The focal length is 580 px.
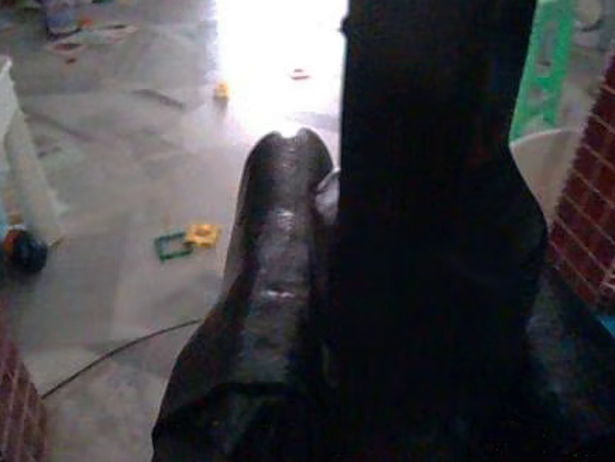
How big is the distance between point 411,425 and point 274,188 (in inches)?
1.48

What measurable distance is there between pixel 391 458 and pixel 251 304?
0.078ft

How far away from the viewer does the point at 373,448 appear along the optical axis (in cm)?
6.6

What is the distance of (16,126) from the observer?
1102 millimetres

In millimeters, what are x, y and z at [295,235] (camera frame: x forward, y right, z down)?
(71, -1, 0)

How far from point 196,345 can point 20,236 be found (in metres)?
1.241

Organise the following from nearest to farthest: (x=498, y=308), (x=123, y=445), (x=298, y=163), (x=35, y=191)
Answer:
(x=498, y=308), (x=298, y=163), (x=123, y=445), (x=35, y=191)

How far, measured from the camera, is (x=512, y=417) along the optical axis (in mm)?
60

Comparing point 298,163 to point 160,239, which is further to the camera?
point 160,239

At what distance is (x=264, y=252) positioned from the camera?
0.228 ft

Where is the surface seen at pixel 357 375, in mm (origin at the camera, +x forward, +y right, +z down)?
(61, 5, 15)

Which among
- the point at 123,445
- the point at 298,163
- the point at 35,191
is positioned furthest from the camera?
the point at 35,191

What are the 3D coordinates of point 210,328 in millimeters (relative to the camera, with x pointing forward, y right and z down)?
(64, -10, 10)

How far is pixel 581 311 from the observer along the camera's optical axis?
0.215ft

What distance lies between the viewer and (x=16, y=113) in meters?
1.092

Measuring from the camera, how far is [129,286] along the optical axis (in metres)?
1.174

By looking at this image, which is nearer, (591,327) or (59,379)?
(591,327)

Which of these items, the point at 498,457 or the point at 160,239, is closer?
the point at 498,457

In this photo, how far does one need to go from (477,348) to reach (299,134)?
2.08 inches

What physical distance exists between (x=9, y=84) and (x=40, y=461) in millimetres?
635

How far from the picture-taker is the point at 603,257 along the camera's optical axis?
86.3 cm

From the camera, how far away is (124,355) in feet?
3.442

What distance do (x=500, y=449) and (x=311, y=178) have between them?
44 millimetres
